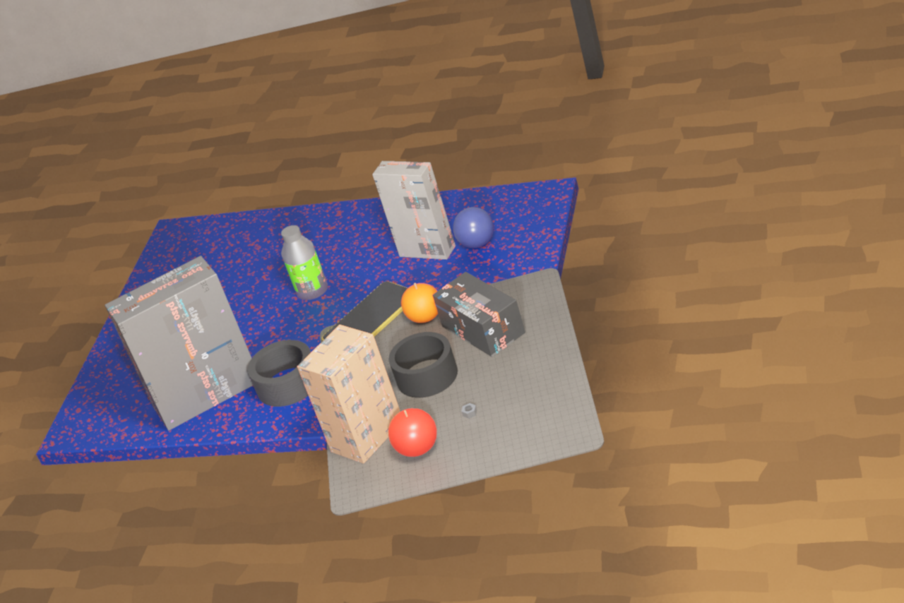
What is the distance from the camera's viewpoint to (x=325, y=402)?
2.272 metres

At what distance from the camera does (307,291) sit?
266.3 cm

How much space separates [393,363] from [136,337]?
0.379m

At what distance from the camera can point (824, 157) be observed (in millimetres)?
3685

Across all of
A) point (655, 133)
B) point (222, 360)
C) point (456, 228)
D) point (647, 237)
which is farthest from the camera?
point (655, 133)

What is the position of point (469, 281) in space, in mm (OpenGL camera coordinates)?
(26, 31, -2488)

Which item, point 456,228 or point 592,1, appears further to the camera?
point 592,1

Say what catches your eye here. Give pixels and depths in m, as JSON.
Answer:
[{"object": "box", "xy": [479, 313], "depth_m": 2.419}]

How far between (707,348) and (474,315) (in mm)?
982

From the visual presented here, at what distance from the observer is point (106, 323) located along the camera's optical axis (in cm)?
276.5

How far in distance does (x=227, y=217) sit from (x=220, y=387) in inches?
20.63

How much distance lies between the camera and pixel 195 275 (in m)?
2.417

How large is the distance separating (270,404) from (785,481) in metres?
1.004

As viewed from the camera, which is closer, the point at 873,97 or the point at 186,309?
the point at 186,309

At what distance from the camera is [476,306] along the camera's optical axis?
7.985 feet

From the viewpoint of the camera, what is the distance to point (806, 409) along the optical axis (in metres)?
3.066

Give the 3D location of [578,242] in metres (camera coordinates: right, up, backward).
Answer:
(0.284, 0.133, -3.660)

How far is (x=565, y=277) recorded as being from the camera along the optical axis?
3569 mm
